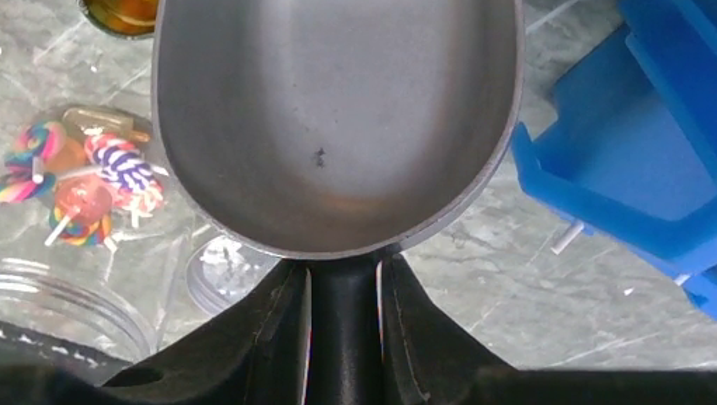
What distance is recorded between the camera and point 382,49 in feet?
0.477

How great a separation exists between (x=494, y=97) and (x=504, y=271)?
0.720ft

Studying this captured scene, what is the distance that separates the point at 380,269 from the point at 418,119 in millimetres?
40

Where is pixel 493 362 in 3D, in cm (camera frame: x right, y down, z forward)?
(1.8, 2.1, 8.1)

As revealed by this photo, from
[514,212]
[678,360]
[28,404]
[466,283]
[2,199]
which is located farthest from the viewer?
[678,360]

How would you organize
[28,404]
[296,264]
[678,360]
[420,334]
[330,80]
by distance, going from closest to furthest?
[28,404], [420,334], [296,264], [330,80], [678,360]

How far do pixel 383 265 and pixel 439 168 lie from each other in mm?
27

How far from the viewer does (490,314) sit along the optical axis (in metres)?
0.358

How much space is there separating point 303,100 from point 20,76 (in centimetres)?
16.2

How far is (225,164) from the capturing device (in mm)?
135

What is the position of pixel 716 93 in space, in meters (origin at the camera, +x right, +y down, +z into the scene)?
(0.097, -0.030, 0.162)

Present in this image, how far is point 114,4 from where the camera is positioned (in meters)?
0.172

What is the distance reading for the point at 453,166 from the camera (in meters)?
0.133

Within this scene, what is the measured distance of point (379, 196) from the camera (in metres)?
0.143

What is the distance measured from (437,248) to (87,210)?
169 mm

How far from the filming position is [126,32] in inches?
6.87

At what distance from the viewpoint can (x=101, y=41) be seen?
236 mm

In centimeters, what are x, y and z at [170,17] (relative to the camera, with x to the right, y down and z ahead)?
(-4.0, -4.0, 12.9)

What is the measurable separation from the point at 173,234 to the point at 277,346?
0.239 m

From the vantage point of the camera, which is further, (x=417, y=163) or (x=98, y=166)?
(x=98, y=166)

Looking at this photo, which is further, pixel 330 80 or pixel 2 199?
pixel 2 199

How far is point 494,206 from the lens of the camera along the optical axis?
298 millimetres

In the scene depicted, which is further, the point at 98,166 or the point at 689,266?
the point at 98,166
